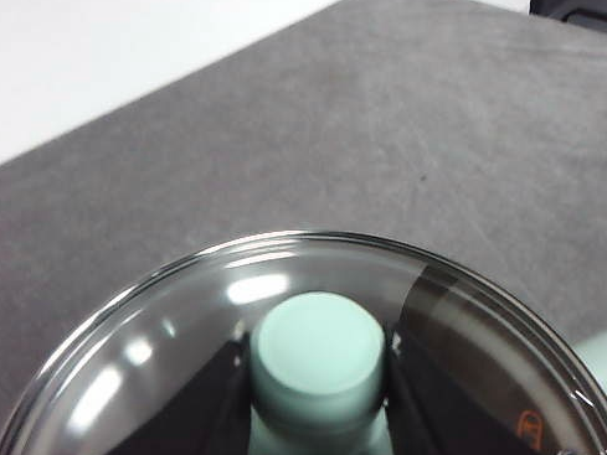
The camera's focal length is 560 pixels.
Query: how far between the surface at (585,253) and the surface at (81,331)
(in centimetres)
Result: approx 34.6 cm
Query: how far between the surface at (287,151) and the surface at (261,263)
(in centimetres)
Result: approx 30.3 cm
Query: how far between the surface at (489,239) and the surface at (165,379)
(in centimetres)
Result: approx 29.2 cm
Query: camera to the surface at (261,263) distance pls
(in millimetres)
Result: It's 198 mm away.
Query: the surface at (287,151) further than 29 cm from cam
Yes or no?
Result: Yes
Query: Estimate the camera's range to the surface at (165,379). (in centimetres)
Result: About 17.9 cm from the camera.
